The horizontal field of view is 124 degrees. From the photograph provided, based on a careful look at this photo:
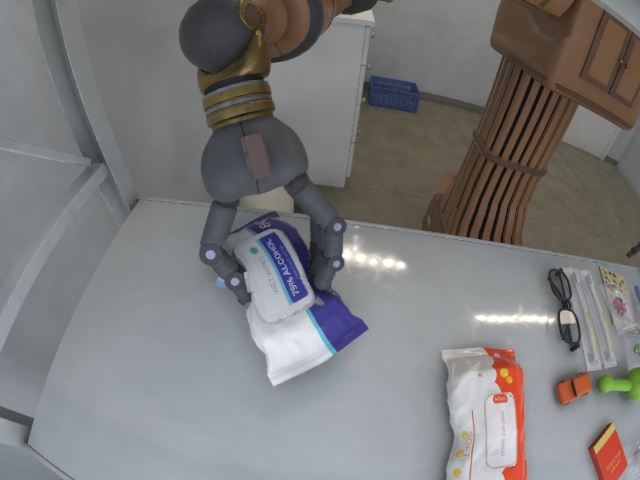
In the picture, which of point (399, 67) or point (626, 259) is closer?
point (626, 259)

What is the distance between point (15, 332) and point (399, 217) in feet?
4.656

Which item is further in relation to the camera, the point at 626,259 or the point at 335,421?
the point at 626,259

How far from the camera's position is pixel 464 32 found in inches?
70.80

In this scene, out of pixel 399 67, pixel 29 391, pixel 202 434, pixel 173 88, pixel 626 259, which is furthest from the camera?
pixel 399 67

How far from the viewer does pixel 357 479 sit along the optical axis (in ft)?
0.697

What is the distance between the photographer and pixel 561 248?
4.273ft

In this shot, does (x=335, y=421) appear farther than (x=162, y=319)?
No

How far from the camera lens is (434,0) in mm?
1651

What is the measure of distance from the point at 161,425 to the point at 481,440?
31.5 centimetres

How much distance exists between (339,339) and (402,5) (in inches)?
98.87

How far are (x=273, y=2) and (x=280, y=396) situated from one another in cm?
38.3

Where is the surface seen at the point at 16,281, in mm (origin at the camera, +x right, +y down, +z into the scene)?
(-352, 48, 210)

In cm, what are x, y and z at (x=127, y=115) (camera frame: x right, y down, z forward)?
(-44.9, -29.0, 54.4)

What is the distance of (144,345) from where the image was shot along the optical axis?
282 mm

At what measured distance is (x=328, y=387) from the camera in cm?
27.3

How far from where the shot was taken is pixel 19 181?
0.960 ft

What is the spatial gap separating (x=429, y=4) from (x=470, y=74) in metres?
0.719

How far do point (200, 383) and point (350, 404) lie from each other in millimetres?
155

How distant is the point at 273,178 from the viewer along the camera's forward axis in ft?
0.716

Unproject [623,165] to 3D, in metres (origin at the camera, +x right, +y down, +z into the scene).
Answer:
(3.635, -0.892, 2.108)

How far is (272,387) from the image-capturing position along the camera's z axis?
0.886ft

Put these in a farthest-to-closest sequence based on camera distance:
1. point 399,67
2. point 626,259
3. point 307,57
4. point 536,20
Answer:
point 399,67 > point 626,259 > point 307,57 > point 536,20
